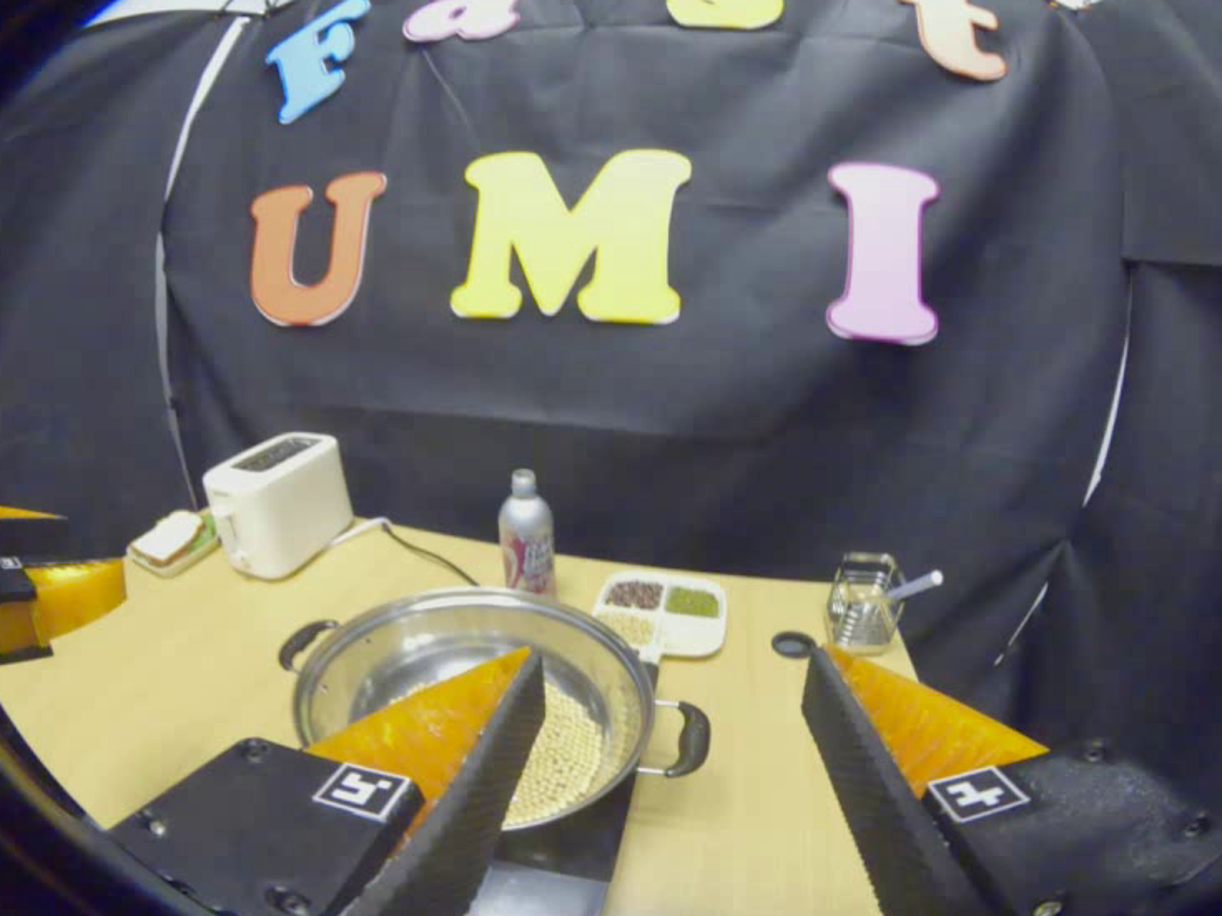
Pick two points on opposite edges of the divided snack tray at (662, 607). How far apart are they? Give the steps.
Real span ≈ 15.9 cm
Edge pixels: (594, 607), (723, 622)
Span in the image = √((723 - 594)² + (622 - 607)²) = 130 px
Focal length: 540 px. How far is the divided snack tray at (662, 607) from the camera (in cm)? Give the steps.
Distance = focal length × real span / span in the image = 540 × 15.9 / 130 = 66.0 cm
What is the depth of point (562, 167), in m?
0.717
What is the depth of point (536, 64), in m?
0.650
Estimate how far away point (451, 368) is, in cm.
81.6
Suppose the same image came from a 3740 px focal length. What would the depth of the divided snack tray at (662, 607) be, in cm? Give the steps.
Distance = focal length × real span / span in the image = 3740 × 15.9 / 130 = 457.4 cm
